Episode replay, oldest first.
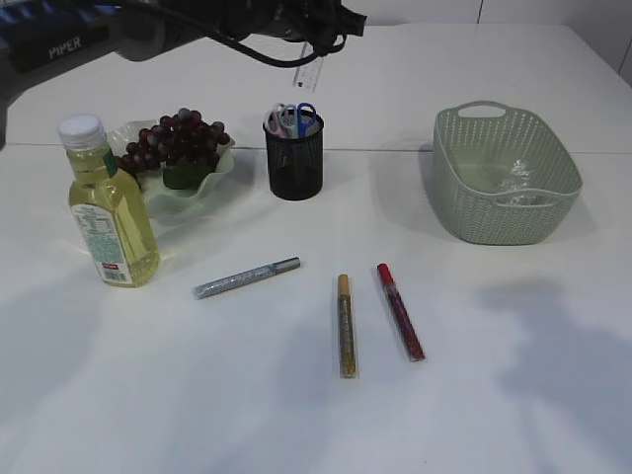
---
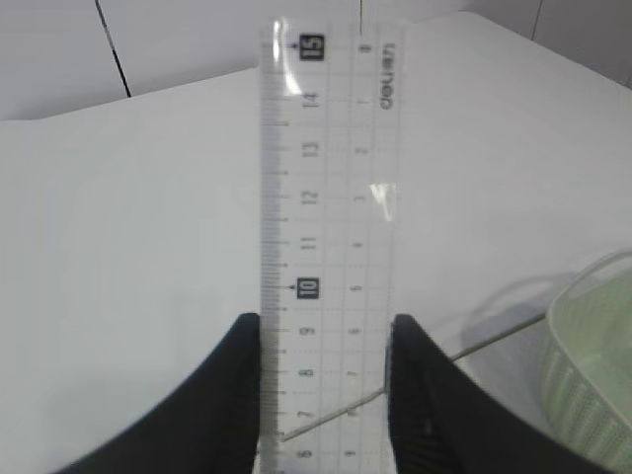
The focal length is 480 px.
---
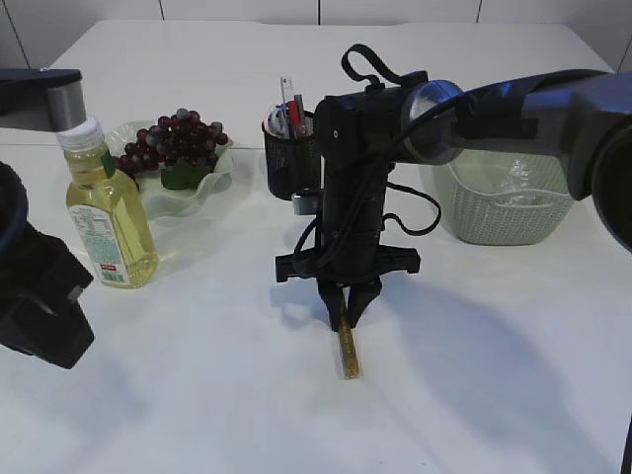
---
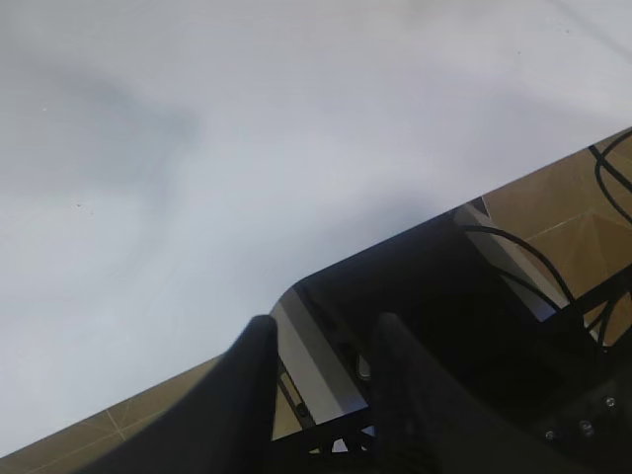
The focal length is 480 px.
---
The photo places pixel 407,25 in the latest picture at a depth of 31.2 cm.
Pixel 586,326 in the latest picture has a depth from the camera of 51.4 cm.
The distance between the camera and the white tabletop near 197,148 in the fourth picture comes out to 30.5 cm.
